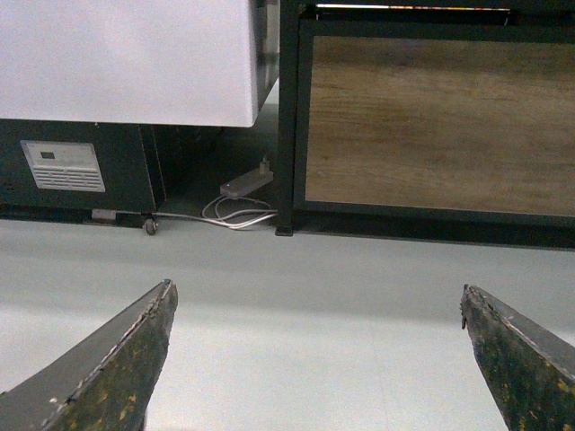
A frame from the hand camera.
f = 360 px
the point at (282, 133) camera distance: 863 millimetres
Distance (the point at (535, 152), the point at (343, 180)): 460 millimetres
distance from camera to the point at (295, 163): 900 millimetres
distance from camera to the point at (168, 324): 94 millimetres
3D distance between the point at (168, 324) and the point at (455, 127): 883 millimetres
the point at (455, 127) depth: 830 millimetres
